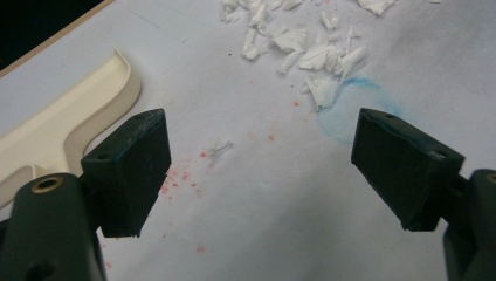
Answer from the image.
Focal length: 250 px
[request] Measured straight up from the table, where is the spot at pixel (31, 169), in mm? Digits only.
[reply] 19
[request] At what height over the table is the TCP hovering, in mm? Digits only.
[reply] 45
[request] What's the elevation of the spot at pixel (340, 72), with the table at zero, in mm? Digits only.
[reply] 0
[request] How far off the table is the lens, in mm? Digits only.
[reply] 130
